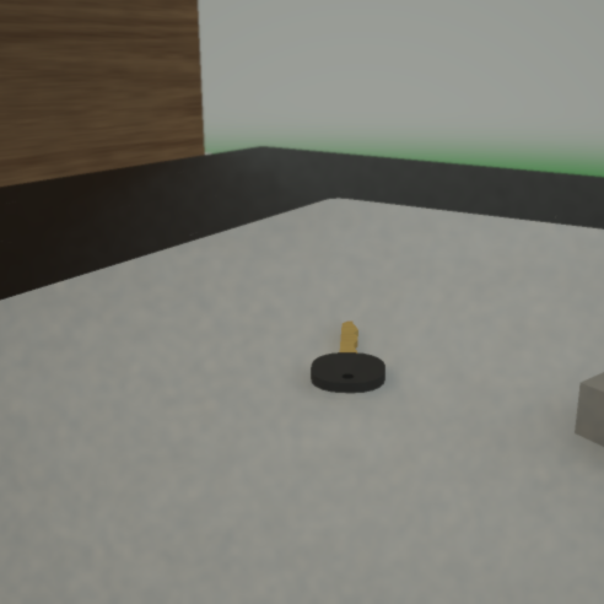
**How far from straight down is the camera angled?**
~71°.

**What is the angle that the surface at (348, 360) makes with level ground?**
~0°.

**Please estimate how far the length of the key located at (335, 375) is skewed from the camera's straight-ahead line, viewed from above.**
~5°.

